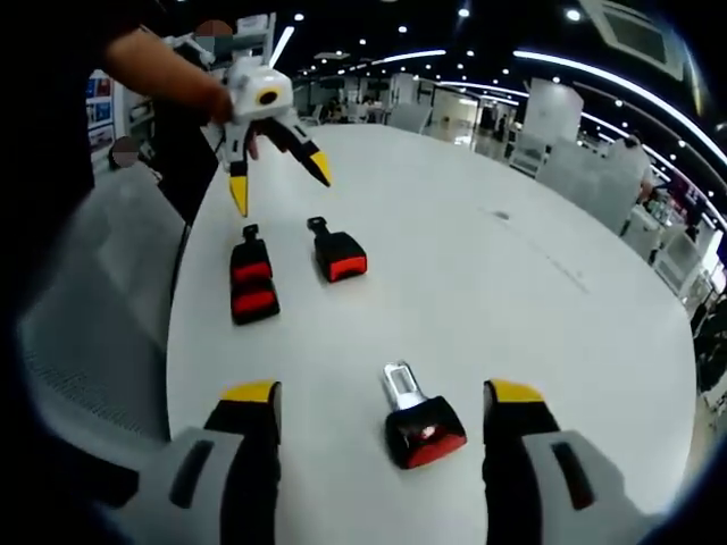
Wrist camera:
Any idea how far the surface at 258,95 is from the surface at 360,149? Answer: 0.70 meters.
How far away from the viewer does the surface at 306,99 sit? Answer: 4.58 meters.
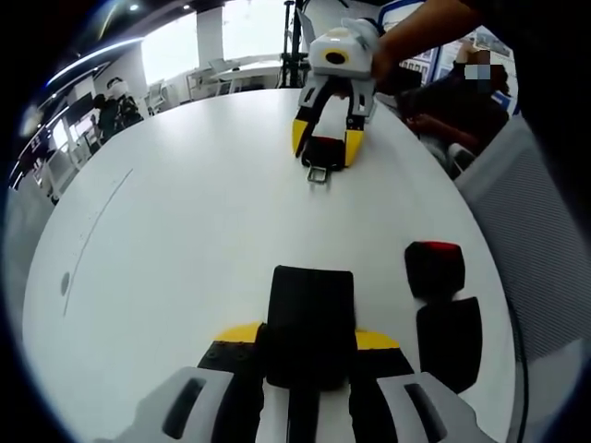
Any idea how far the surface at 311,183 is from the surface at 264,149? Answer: 0.10 meters.
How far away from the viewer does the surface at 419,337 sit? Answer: 0.11 meters.
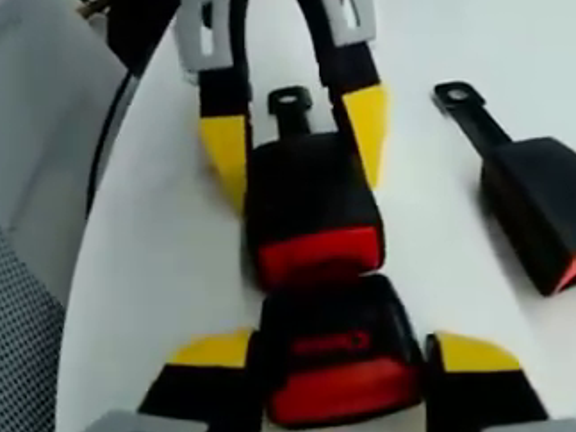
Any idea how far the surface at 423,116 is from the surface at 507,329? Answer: 0.14 meters.
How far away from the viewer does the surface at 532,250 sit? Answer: 0.13 meters.
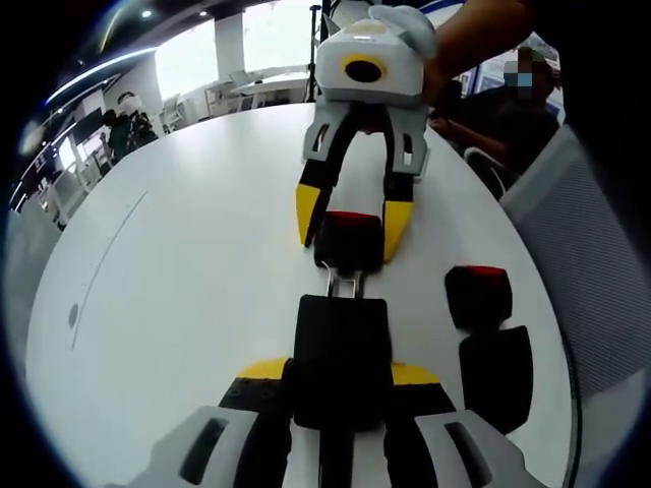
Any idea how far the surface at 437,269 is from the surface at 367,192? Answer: 0.12 meters.
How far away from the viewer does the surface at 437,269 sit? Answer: 0.17 meters.
